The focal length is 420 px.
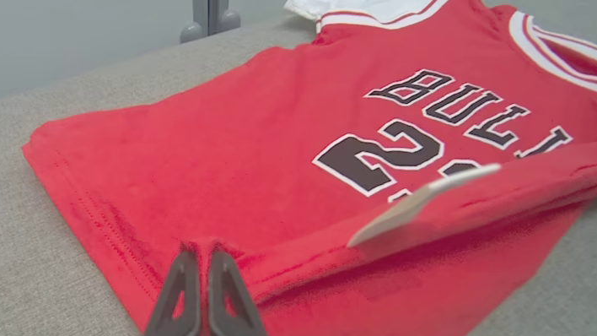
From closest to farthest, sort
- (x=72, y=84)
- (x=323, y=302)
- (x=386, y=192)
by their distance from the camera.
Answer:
(x=323, y=302)
(x=386, y=192)
(x=72, y=84)

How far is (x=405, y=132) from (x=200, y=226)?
143 mm

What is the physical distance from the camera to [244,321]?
77mm

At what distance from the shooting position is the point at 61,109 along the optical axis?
11.22 inches

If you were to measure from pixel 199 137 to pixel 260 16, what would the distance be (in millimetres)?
540

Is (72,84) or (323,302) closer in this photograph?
(323,302)

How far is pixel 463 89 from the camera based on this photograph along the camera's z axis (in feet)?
1.048

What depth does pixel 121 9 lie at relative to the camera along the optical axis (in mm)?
553

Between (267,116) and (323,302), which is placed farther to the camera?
(267,116)

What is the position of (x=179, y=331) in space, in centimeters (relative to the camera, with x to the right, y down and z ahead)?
(-2.2, 3.0, 7.3)

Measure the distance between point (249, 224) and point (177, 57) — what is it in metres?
0.204

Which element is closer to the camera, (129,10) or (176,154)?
(176,154)

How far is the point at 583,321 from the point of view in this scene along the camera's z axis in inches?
8.40

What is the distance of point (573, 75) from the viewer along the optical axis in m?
0.340

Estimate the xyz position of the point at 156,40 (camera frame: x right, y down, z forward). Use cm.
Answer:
(-21.2, -19.3, 62.0)

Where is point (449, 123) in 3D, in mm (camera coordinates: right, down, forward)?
(92, -27, 289)

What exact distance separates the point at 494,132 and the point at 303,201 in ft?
0.446

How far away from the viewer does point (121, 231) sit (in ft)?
0.632

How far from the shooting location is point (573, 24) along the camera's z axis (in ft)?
1.566

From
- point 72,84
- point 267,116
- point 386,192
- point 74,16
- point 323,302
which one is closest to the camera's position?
point 323,302

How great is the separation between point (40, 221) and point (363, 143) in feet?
0.624

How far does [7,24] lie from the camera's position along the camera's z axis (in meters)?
0.458

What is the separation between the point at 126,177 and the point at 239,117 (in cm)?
8.6
